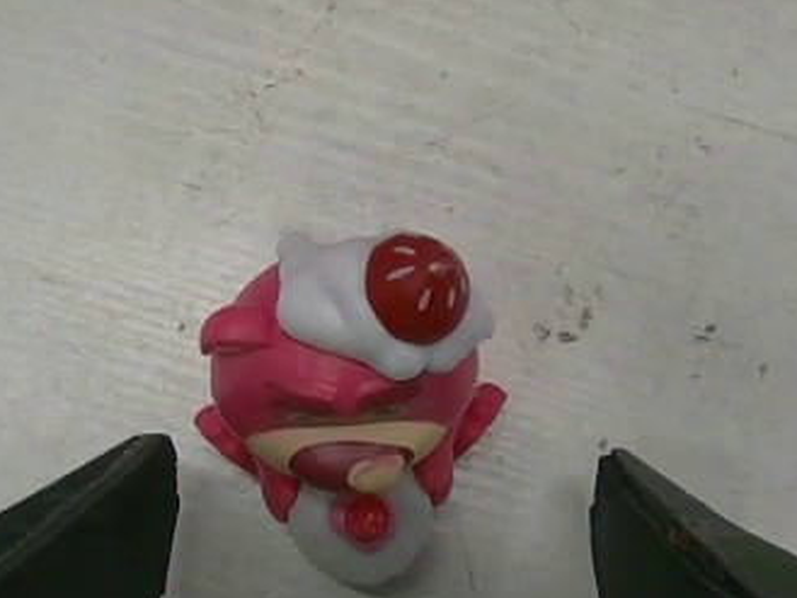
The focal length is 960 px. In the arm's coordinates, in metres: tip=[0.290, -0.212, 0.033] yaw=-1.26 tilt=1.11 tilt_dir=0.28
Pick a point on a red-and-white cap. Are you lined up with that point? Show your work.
Red-and-white cap: at (391, 301)
Where the gripper would land if it went straight down: (377, 459)
Gap right in the image ≈ 0.000 m
Gap up in the image ≈ 0.014 m
Image right, in the arm's axes = (cos(yaw), sin(yaw)) = (cos(-1.26), sin(-1.26)) = (0.306, -0.952)
Image up, in the arm's axes = (-sin(yaw), cos(yaw)) = (0.952, 0.306)
Move = gap right × image right + gap up × image up = 0.000 × (0.306, -0.952) + 0.014 × (0.952, 0.306) = (0.013, 0.004) m
Target = tip + move = (0.290, -0.212) + (0.013, 0.004) = (0.303, -0.208) m
Distance to move = √(0.013² + 0.004²) = 0.014 m
Lined up (within 0.02 m)? 0.014 < 0.02, so yes
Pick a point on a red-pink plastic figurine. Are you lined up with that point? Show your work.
Red-pink plastic figurine: at (352, 400)
Where the gripper would land if it went straight down: (377, 459)
Gap right in the image ≈ -0.003 m
Gap up in the image ≈ 0.003 m
Image right, in the arm's axes = (cos(yaw), sin(yaw)) = (cos(-1.26), sin(-1.26)) = (0.306, -0.952)
Image up, in the arm's axes = (-sin(yaw), cos(yaw)) = (0.952, 0.306)
Move = gap right × image right + gap up × image up = -0.003 × (0.306, -0.952) + 0.003 × (0.952, 0.306) = (0.002, 0.004) m
Target = tip + move = (0.290, -0.212) + (0.002, 0.004) = (0.292, -0.208) m
Distance to move = √(0.002² + 0.004²) = 0.004 m
Lined up (within 0.02 m)? 0.004 < 0.02, so yes
